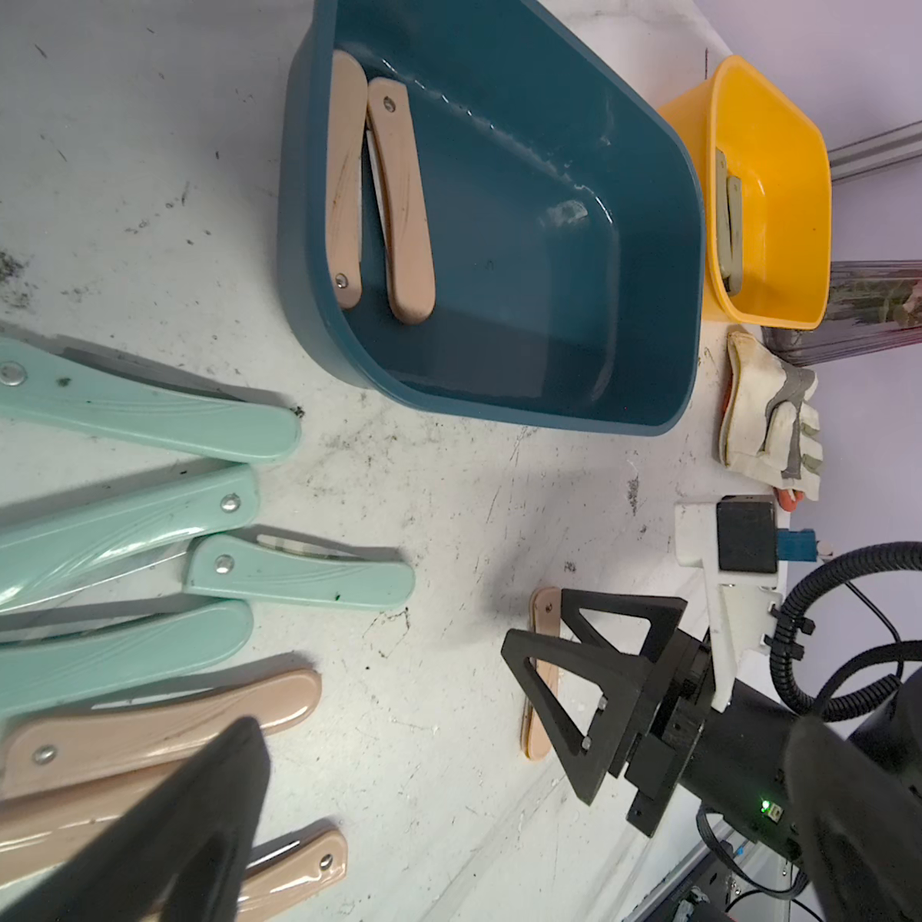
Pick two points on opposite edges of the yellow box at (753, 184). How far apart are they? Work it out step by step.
Physical size ≈ 22.4 cm
Edge pixels: (727, 58), (784, 328)
Size in pixels = √((784 - 727)² + (328 - 58)²) = 276 px
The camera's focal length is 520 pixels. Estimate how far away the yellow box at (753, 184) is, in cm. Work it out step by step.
Distance from the camera = focal length · physical size / size in pixels = 520 · 22.4 / 276 = 42.2 cm
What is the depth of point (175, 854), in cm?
7.1
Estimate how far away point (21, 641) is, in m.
0.163
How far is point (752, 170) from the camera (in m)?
0.488
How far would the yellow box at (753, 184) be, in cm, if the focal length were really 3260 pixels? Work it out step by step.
Distance from the camera = focal length · physical size / size in pixels = 3260 · 22.4 / 276 = 264.6 cm
